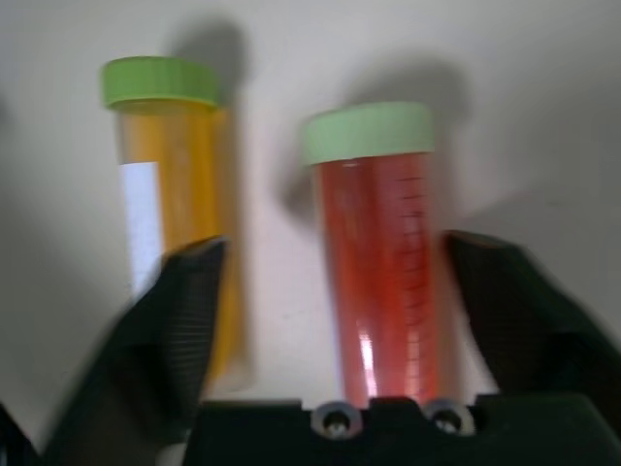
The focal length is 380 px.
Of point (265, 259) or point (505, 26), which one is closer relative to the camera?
point (505, 26)

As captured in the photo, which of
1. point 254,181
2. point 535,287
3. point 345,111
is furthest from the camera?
point 254,181

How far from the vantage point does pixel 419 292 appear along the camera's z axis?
4.02 inches

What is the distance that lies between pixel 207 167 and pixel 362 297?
6.3cm

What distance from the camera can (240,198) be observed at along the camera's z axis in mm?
133

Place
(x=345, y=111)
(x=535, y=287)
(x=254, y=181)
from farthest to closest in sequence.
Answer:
1. (x=254, y=181)
2. (x=345, y=111)
3. (x=535, y=287)

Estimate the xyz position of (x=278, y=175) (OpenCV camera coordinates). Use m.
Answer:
(-0.009, -0.019, 0.128)

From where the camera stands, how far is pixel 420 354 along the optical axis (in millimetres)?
100

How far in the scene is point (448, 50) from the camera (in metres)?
0.107

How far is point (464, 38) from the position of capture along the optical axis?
4.15 inches

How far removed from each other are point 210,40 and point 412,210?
9.1 centimetres

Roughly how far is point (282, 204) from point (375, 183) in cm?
4.1

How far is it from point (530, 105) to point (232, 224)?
0.097 metres

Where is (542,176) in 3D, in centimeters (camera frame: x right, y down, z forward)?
(6.5, -1.5, 10.4)

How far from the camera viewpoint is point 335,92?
11.8 centimetres

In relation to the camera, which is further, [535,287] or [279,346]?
[279,346]

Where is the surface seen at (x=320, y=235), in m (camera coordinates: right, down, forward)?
(0.005, 0.001, 0.126)

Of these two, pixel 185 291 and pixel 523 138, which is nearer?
pixel 185 291

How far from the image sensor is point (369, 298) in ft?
0.336

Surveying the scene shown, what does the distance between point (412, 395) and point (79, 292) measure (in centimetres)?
14.7

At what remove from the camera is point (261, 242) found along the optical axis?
13.3 cm

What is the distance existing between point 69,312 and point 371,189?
0.498 ft

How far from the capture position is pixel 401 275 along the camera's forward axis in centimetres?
10.0
